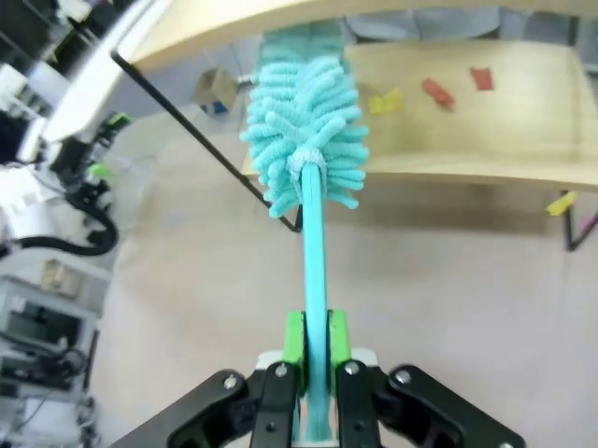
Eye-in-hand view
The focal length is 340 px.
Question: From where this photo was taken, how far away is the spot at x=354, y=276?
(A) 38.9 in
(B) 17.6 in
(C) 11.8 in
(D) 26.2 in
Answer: (B) 17.6 in

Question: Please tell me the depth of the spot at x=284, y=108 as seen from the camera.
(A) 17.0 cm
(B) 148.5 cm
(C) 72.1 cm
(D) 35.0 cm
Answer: (A) 17.0 cm

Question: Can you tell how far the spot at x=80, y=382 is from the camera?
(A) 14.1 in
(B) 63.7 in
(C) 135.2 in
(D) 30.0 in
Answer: (B) 63.7 in

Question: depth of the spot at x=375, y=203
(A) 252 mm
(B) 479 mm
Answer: (B) 479 mm

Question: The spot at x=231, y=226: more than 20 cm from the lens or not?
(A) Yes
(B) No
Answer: (A) Yes

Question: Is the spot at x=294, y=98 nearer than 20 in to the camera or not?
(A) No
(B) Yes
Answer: (B) Yes

